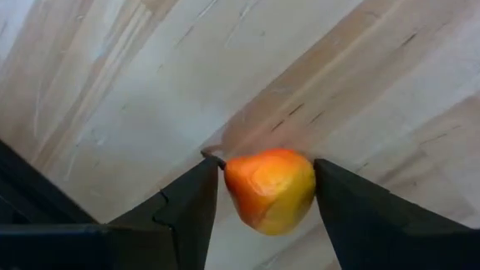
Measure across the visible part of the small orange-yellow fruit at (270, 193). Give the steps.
True size ≈ 3.0 cm
Edges: (234, 202), (315, 182)
Apparent size = √((315 - 234)² + (202 - 182)²) = 83 px
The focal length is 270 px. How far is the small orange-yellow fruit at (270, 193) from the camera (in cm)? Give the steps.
Depth = focal length × true size / apparent size = 270 × 3.0 / 83 = 9.8 cm
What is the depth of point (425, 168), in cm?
9.9
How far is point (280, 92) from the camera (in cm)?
9.9
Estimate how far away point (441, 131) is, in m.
0.093
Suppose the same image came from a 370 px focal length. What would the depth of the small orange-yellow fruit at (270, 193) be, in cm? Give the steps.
Depth = focal length × true size / apparent size = 370 × 3.0 / 83 = 13.4 cm
